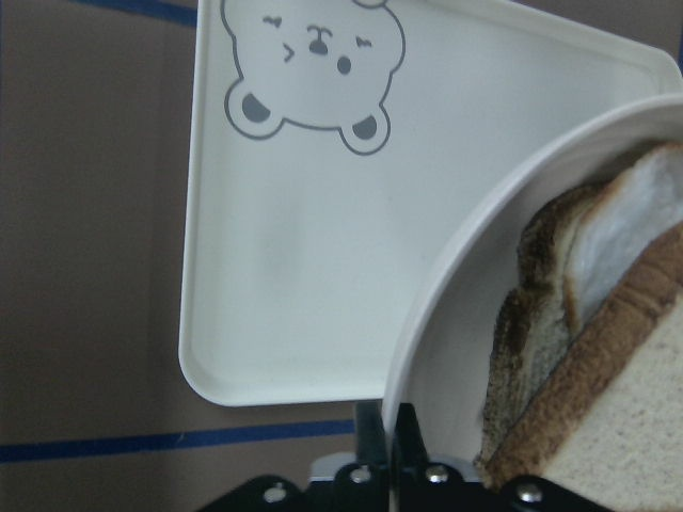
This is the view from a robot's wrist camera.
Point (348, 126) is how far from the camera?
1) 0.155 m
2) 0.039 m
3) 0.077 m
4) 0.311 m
4

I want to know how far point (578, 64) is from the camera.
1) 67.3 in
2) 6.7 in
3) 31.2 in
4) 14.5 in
4

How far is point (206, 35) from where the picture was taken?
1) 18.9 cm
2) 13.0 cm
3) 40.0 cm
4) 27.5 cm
4

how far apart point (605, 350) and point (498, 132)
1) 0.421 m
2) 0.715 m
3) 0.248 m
3

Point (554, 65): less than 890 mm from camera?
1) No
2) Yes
2

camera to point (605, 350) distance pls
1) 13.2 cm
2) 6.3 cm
1

